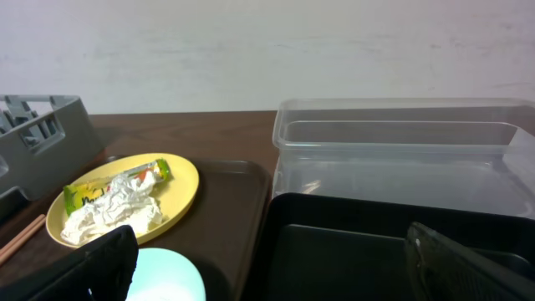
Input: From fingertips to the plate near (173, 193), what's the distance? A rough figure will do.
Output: 31 centimetres
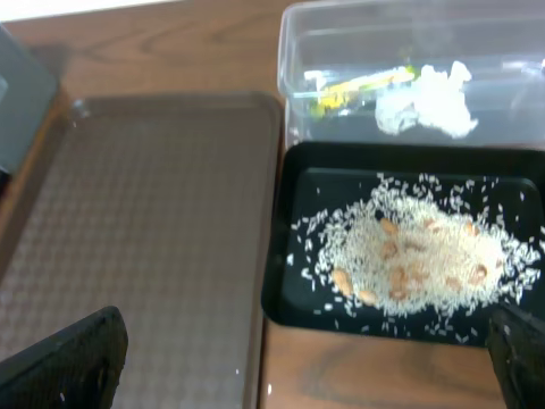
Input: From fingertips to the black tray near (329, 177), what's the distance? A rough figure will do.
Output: 32 centimetres
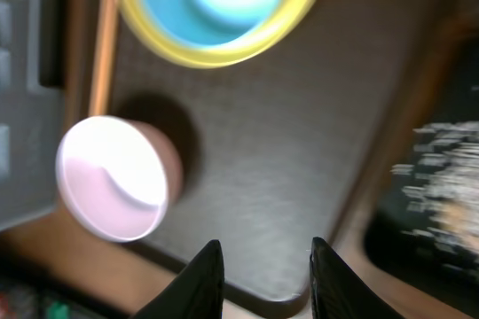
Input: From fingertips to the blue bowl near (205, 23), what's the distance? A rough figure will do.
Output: 21 centimetres
